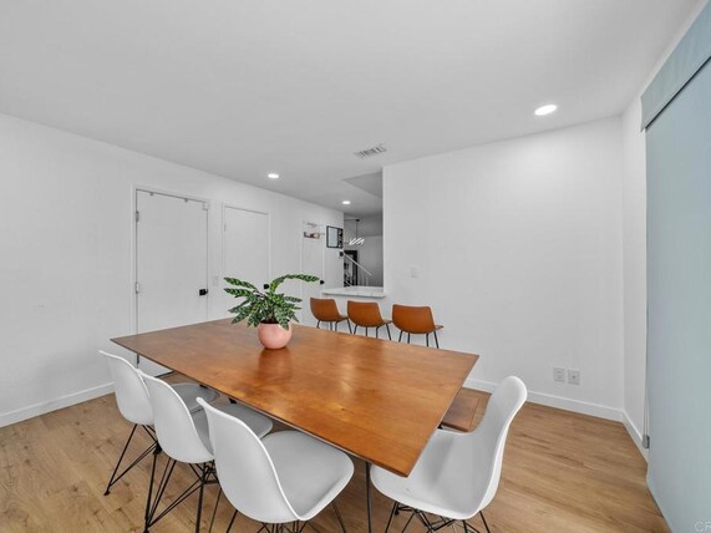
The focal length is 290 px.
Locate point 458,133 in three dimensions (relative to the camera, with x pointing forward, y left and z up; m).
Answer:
(2.65, -0.93, 1.21)

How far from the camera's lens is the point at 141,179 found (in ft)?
9.78

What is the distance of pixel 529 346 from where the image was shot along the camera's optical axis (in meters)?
2.71

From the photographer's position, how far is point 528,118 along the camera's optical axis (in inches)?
94.0

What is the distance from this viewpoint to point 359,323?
3041 mm

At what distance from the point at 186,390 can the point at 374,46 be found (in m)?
2.33

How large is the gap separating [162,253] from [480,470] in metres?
3.48

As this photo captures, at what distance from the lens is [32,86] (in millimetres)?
1812

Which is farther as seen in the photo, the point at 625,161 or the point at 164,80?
the point at 625,161

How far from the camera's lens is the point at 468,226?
2996 millimetres

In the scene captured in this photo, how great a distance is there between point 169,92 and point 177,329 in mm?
1709

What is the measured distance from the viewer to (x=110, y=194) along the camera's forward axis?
2.75m

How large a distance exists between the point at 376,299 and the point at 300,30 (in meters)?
2.65

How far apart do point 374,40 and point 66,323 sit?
333 centimetres

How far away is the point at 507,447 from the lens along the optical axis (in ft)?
6.65

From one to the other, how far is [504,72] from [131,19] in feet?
6.70

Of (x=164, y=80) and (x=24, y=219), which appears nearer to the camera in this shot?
(x=164, y=80)

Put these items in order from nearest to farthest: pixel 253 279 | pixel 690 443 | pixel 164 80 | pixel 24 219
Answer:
pixel 690 443 < pixel 164 80 < pixel 24 219 < pixel 253 279

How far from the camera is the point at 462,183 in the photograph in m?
3.02

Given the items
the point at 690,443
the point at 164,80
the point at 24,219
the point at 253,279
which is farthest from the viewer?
the point at 253,279

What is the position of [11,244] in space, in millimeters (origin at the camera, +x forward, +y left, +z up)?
(2194, 2765, 174)

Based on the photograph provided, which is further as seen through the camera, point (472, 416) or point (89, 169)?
point (89, 169)

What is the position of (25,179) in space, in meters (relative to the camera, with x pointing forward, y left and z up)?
(2.26, 2.73, 0.71)
